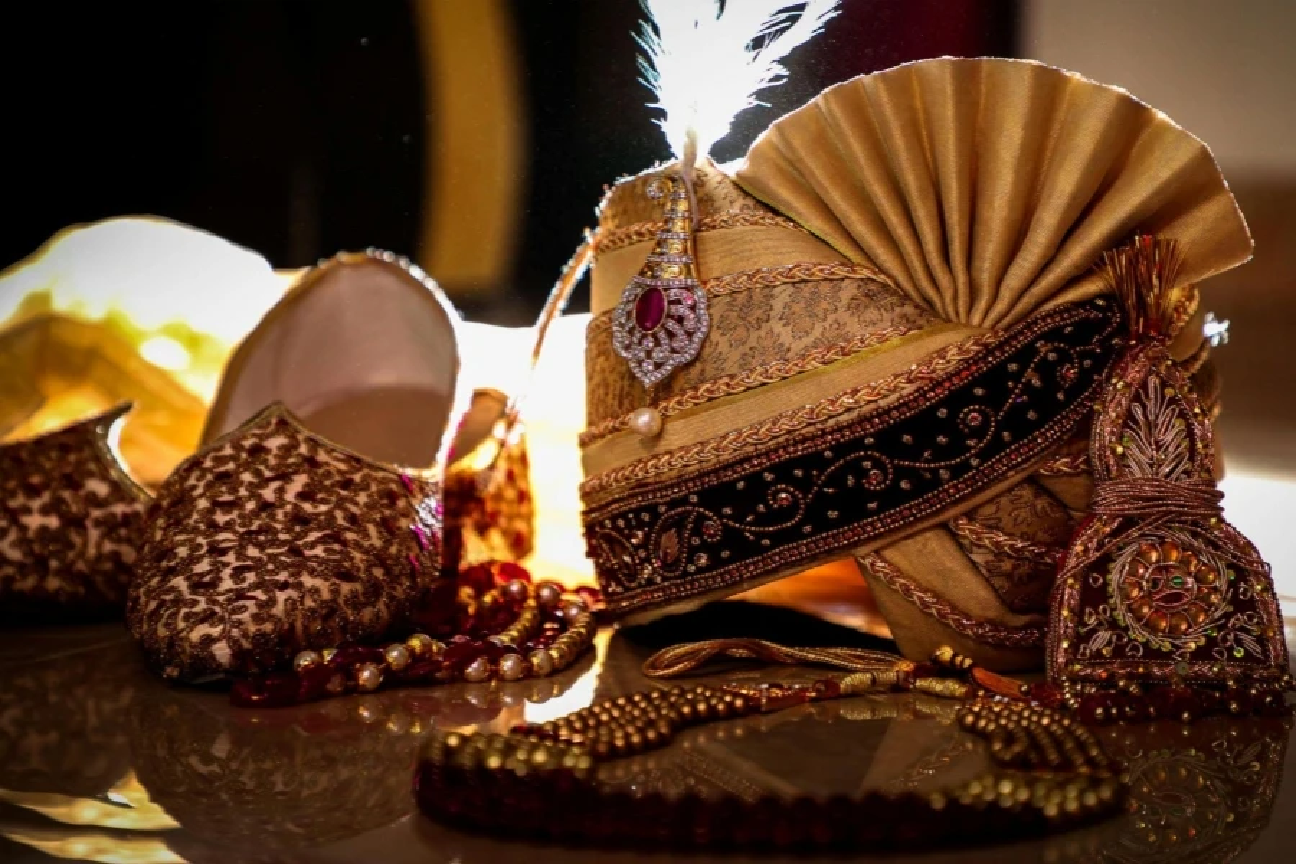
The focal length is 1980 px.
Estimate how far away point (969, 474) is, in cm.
67.2
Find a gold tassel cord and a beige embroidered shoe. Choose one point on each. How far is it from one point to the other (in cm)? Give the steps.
Gold tassel cord: pixel (768, 654), depth ~ 71.6 cm
Beige embroidered shoe: pixel (308, 480), depth ~ 72.5 cm
Difference in the image plane ~ 17.9 cm
Depth difference = 72.5 - 71.6 = 0.9 cm
Straight-line distance = sqrt(difference in the image plane**2 + depth difference**2) = sqrt(17.9**2 + 0.9**2) = 17.9 cm
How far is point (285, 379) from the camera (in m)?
0.86
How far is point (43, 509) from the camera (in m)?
0.79
